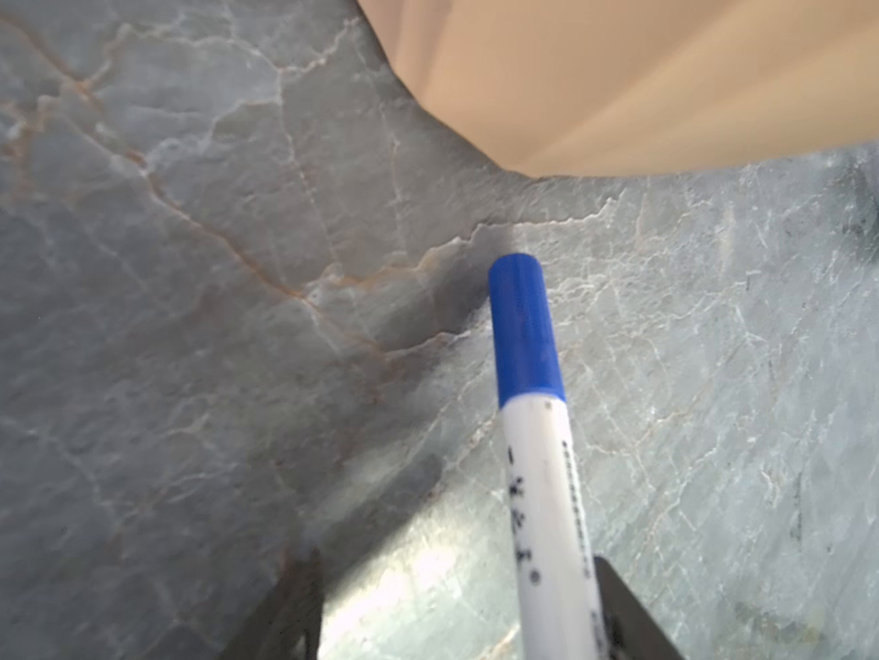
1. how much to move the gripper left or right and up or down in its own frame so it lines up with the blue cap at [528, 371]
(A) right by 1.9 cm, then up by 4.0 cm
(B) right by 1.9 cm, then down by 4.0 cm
A
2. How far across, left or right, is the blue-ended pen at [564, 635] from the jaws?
Right by 1.9 cm.
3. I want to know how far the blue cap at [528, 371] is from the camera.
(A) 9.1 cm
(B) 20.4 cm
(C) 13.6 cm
A
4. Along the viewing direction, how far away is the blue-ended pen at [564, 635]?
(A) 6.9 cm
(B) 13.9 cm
A
